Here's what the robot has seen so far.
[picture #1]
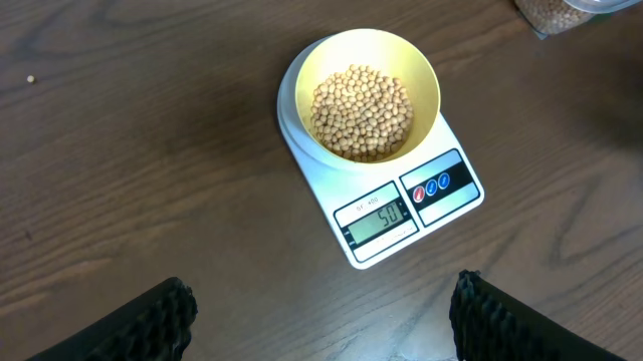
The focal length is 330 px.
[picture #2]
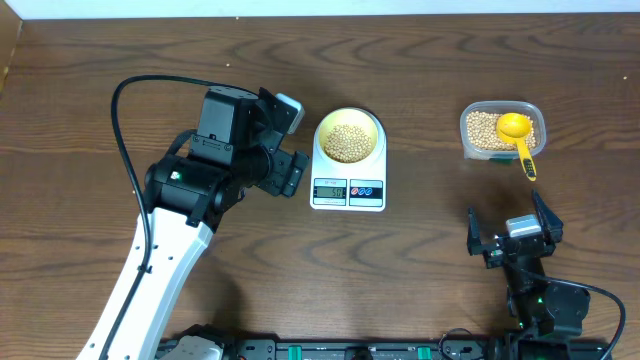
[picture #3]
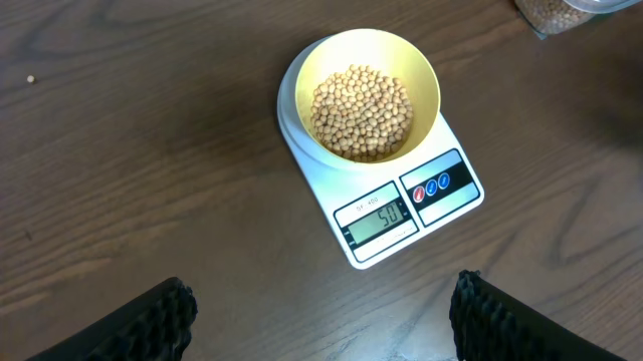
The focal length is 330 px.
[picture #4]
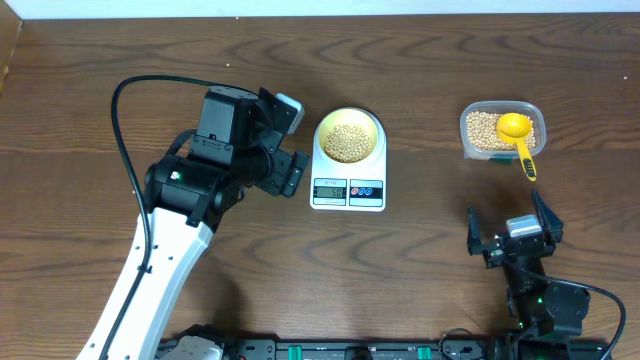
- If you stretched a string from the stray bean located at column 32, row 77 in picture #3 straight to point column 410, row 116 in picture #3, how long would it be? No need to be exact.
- About 40 cm.
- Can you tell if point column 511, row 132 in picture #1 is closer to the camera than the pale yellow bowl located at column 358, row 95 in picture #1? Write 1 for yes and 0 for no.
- 0
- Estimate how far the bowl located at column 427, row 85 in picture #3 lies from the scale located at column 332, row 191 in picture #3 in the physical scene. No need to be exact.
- approx 13 cm
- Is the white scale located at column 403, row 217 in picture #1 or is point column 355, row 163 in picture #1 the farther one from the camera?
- The white scale located at column 403, row 217 in picture #1, it's more distant.
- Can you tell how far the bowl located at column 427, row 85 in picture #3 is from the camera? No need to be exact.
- About 28 cm from the camera.
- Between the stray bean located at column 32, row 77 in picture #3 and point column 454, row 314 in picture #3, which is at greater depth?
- The stray bean located at column 32, row 77 in picture #3 is further.
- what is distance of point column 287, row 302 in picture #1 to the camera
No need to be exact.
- I'd estimate 31 cm.
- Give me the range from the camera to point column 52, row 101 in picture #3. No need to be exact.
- Estimated at 34 cm.
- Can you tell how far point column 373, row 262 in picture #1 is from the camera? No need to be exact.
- It's roughly 31 cm from the lens.
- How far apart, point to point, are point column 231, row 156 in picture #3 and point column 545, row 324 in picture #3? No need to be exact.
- I get 31 cm.
